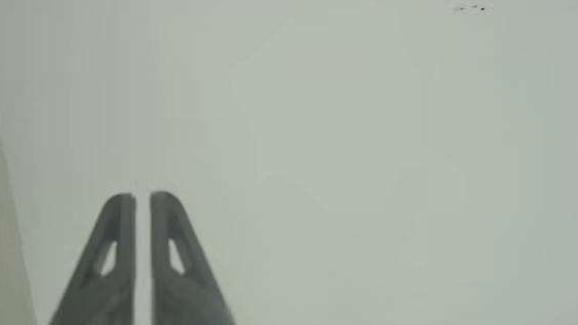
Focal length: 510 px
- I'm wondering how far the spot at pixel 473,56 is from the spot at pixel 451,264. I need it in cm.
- 26.5 centimetres or so.
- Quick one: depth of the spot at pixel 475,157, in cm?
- The camera is 56.6 centimetres from the spot at pixel 475,157.
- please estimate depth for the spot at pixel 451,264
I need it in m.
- 0.653 metres, roughly.
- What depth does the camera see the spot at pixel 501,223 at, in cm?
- It's roughly 62.2 centimetres from the lens.
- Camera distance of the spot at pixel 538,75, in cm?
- 52.0 centimetres.
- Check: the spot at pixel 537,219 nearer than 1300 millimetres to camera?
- yep
